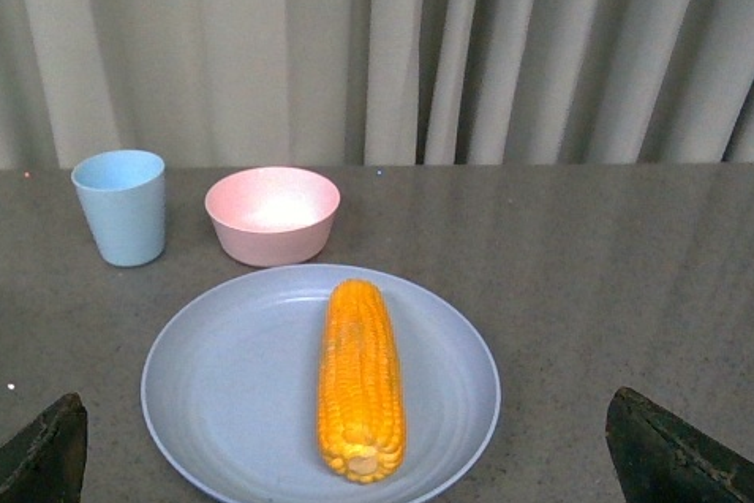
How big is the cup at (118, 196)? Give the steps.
Physical size ≈ 10.2 cm
Opposite edges: (118, 151), (118, 266)
Size in the image = 266 − 151 = 115 px
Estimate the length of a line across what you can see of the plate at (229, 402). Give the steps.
Physical size ≈ 21.8 cm
Opposite edges: (141, 396), (503, 396)
Size in the image = 503 − 141 = 362 px
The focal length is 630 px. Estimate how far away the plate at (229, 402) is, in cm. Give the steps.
Distance from the camera = focal length × physical size / size in the image = 630 × 21.8 / 362 = 37.9 cm
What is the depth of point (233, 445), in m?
0.38
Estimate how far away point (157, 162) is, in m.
0.54
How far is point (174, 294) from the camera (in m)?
0.51
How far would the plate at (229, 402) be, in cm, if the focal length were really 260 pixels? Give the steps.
Distance from the camera = focal length × physical size / size in the image = 260 × 21.8 / 362 = 15.7 cm
